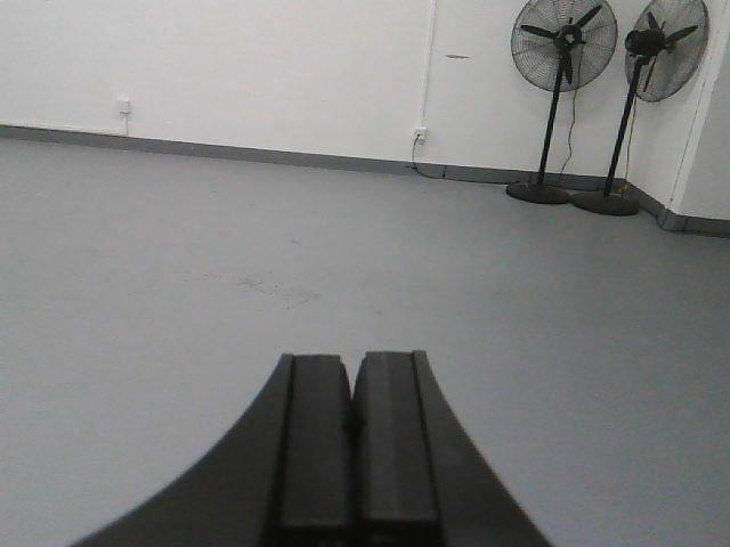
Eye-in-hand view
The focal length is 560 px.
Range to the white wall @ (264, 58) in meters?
3.72 meters
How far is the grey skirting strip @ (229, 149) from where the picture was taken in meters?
3.96 meters
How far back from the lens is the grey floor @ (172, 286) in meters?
2.15 meters
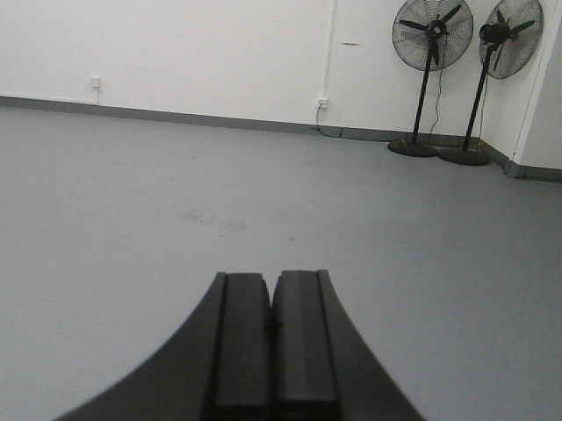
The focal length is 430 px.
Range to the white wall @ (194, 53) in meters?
3.77 meters
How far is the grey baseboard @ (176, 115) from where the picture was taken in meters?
3.97 meters
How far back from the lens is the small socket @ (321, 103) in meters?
3.81 meters
